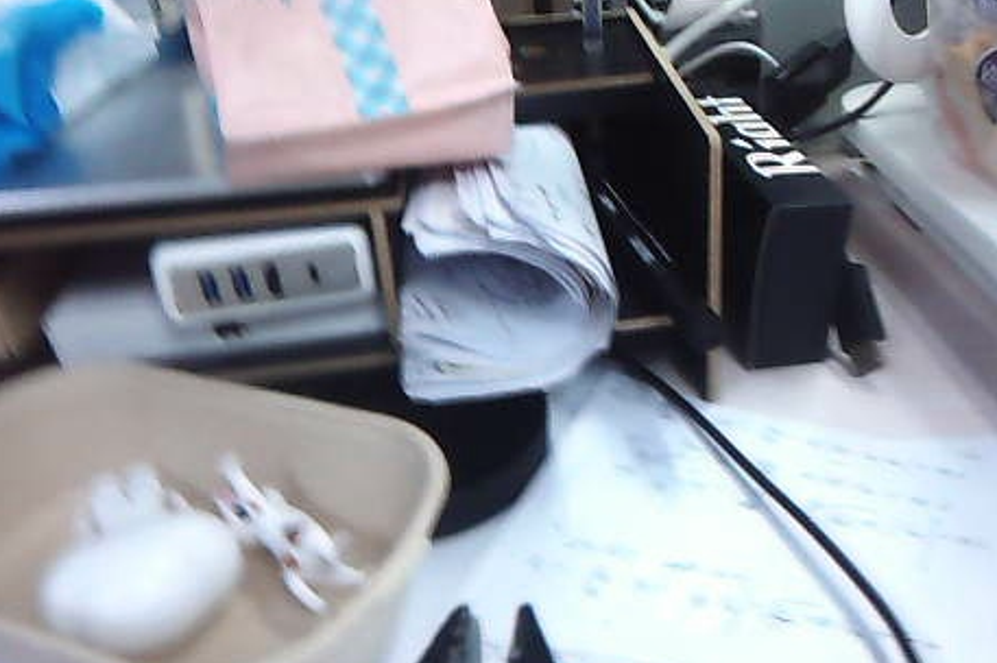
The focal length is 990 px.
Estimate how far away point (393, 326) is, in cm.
39.0
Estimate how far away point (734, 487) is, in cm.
37.7
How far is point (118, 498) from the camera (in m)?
0.353
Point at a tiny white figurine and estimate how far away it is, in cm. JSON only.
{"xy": [306, 552], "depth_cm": 31.4}
